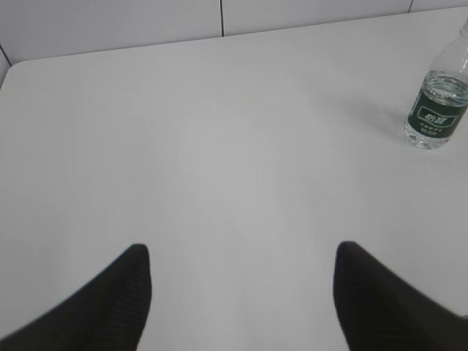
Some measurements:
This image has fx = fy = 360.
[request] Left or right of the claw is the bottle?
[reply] right
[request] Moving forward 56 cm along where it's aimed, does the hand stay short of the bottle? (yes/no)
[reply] No
